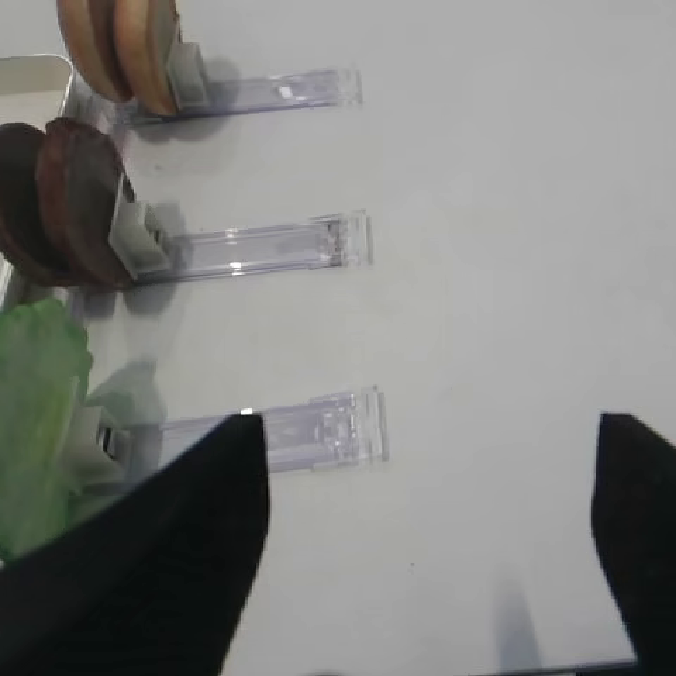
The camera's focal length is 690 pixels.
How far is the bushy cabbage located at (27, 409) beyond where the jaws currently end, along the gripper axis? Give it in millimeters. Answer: 140
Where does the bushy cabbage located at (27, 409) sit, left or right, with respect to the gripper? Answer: left
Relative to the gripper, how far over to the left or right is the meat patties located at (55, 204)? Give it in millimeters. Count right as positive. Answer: -179
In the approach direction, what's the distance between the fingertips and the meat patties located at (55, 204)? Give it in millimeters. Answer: 226
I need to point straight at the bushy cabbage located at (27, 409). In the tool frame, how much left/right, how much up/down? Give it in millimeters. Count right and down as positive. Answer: -160, 68
